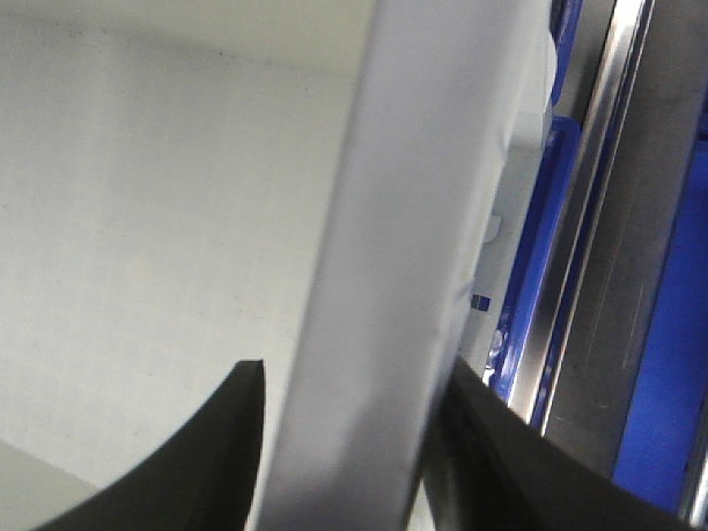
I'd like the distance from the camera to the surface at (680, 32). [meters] 0.297 m.
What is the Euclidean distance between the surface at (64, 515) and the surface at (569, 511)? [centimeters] 5.7 cm.
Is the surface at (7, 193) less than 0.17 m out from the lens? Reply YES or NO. NO.
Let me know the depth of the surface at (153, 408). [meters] 0.319 m.
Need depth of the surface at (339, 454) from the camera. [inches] 3.1 in.
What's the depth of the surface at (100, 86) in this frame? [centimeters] 32.7 cm.
